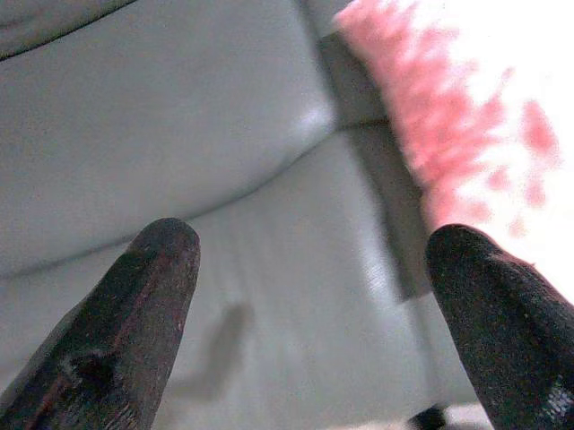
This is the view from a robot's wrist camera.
1. Guess how far the pillow near (457, 116) is from the lens. Round it.
In this image, the depth of the pillow near (457, 116) is roughly 23 centimeters.
2. So how far away from us is the point at (348, 99) in this picture? Round it.
The point at (348, 99) sits 33 centimeters from the camera.
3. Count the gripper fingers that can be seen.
two
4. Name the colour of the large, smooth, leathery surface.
grey
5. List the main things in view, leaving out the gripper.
sofa, fluffy pillow
